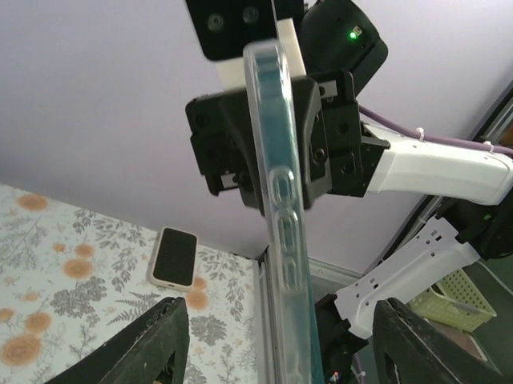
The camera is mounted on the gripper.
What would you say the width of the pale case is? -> 8 cm
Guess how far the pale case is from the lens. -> 64 cm
